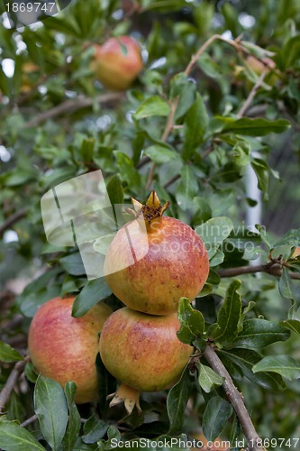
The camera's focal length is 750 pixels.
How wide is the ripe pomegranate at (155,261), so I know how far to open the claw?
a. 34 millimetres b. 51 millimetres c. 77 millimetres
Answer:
c
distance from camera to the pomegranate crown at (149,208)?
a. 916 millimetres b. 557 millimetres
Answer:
b
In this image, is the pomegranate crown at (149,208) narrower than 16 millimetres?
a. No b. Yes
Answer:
a
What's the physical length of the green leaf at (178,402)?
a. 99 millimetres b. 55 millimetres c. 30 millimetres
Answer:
b
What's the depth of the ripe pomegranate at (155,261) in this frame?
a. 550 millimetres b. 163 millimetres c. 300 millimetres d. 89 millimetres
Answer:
a
